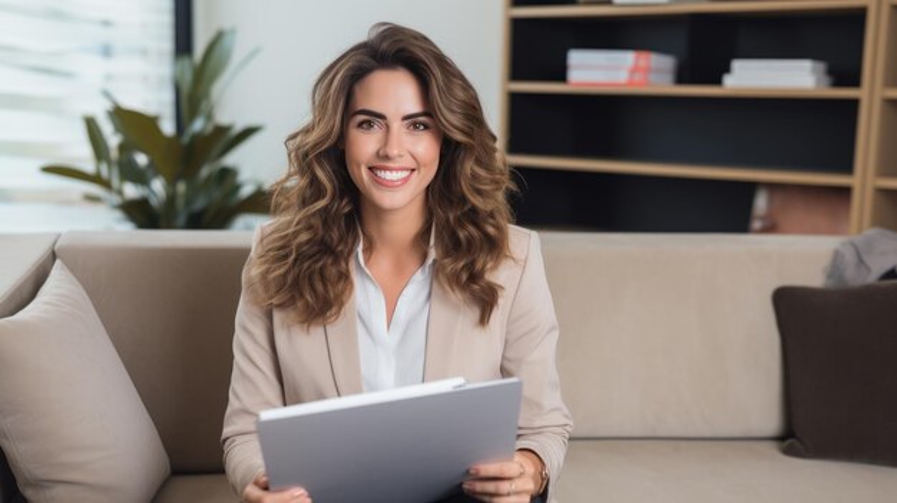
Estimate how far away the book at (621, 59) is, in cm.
358.2
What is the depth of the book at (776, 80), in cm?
326.4
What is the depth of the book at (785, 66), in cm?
325.0
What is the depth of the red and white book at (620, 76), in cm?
359.8
